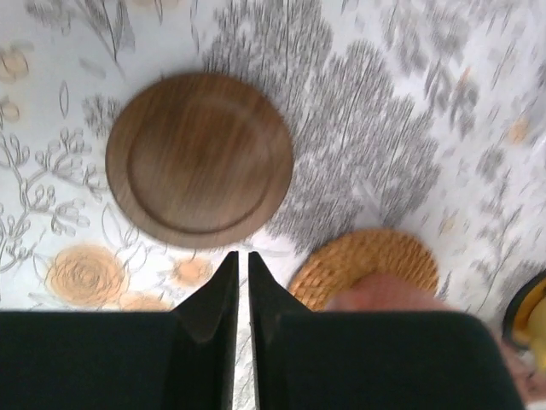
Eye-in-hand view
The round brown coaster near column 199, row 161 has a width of 9 centimetres.
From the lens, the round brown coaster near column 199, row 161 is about 18 centimetres away.
